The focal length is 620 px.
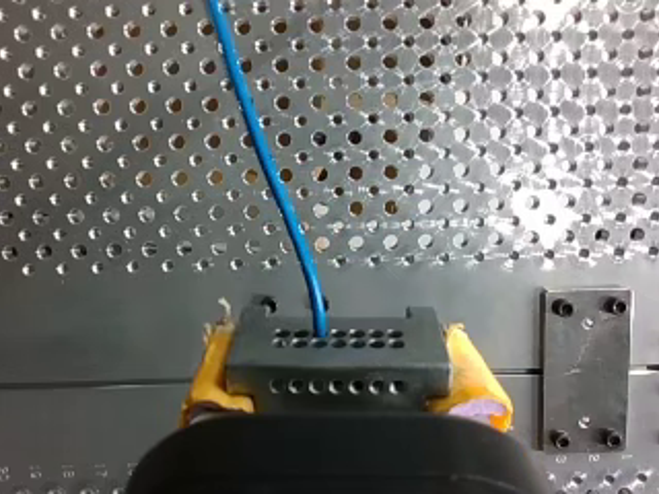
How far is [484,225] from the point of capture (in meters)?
0.356

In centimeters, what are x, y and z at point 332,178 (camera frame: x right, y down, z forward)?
(0.2, -3.9, 35.2)

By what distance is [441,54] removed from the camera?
1.127 feet

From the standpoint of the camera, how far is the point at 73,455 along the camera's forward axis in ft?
1.226

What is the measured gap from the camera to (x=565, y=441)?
367 millimetres

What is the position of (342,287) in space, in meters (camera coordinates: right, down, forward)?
(0.008, 0.023, 0.361)

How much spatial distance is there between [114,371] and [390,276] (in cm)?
17.3

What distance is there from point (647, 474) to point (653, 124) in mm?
209

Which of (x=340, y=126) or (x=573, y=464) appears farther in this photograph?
(x=573, y=464)

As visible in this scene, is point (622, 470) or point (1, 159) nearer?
point (1, 159)

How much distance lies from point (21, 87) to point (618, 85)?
329mm

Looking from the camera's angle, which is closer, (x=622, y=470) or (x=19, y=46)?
(x=19, y=46)

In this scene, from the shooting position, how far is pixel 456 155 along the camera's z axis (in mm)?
351

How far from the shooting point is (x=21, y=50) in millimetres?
343

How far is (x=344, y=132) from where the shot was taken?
1.145 ft

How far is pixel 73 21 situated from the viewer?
0.341 meters

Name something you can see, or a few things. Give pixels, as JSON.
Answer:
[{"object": "dark grey connector", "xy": [336, 344]}, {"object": "blue cable", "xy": [264, 155]}]
